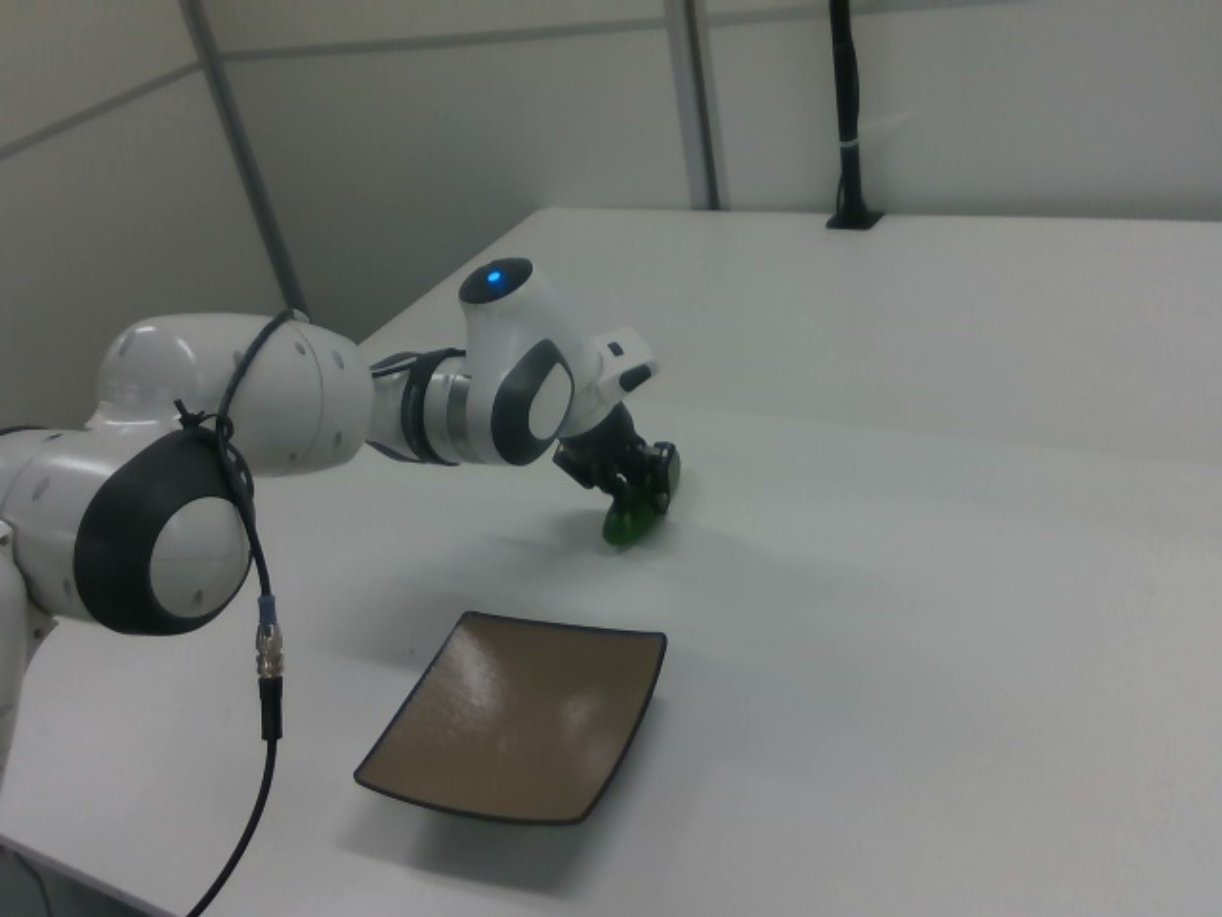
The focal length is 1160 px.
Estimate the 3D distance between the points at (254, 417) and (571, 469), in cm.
52.8
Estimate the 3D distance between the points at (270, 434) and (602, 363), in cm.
41.1
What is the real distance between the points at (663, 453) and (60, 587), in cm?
63.5
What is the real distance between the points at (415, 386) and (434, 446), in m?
0.054
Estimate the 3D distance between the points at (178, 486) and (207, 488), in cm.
1.7
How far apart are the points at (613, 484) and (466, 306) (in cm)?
32.1
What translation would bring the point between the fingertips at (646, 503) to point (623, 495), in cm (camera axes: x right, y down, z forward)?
-2.5, -0.8, 0.0
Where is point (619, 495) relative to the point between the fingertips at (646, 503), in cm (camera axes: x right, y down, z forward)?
-2.9, -0.9, -0.7
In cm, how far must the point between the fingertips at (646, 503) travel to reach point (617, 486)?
3.8
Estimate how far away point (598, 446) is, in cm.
112.4
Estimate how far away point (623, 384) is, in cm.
109.3
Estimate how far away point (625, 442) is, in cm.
114.1
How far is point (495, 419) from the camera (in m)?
0.962
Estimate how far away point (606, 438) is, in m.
1.122
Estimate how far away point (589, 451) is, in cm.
112.9
